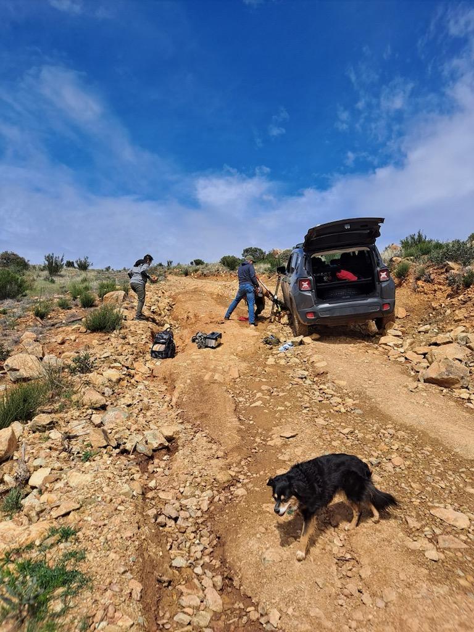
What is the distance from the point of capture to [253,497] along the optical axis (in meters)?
3.20

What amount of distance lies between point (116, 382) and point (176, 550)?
337 cm

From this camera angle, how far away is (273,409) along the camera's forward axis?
4.82 m

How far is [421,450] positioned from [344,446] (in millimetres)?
824

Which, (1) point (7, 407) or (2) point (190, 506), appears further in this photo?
(1) point (7, 407)

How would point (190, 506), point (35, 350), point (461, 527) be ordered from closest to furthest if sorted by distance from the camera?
point (461, 527) < point (190, 506) < point (35, 350)

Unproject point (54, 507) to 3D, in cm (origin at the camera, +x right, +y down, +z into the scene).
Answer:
(-161, 169, 291)

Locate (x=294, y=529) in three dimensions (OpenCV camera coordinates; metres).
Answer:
(0.49, 1.82, 2.81)

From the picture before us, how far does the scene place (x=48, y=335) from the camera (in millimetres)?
7855

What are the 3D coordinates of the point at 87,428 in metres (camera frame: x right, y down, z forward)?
(-1.88, 1.42, 4.15)

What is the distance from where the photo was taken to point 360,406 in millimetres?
4676

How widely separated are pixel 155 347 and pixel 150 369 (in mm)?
791

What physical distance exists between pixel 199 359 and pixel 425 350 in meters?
4.24

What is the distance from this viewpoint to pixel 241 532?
2.84 metres

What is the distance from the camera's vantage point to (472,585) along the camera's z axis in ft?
7.20

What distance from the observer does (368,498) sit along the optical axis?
2.78 metres

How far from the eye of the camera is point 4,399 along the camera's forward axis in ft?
14.4

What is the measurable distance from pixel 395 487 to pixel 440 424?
4.85 feet

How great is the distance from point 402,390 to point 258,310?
5.42 m

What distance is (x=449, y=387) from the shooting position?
5.06 m

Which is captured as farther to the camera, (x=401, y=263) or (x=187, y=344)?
(x=401, y=263)

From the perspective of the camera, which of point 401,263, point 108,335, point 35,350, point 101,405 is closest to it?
point 101,405

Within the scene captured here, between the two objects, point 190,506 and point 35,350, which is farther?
point 35,350
